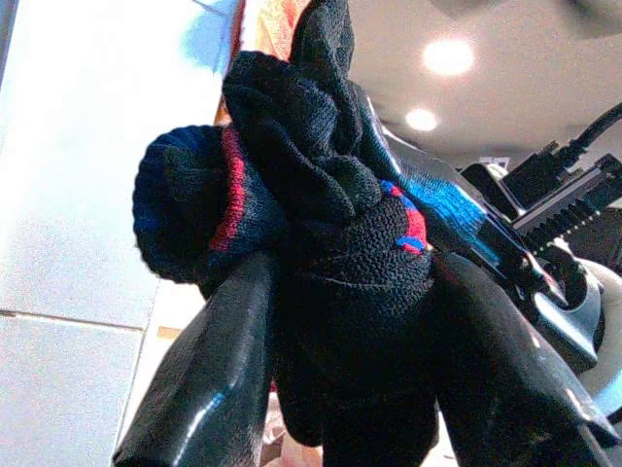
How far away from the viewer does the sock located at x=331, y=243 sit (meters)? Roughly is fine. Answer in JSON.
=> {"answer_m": 0.08}
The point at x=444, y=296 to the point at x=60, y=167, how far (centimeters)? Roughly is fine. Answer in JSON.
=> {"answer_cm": 32}
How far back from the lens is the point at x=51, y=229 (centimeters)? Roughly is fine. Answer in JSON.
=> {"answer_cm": 31}
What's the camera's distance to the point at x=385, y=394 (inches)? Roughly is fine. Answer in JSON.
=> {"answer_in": 3}
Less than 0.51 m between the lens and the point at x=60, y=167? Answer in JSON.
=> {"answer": true}
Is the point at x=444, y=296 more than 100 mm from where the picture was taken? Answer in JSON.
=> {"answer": false}
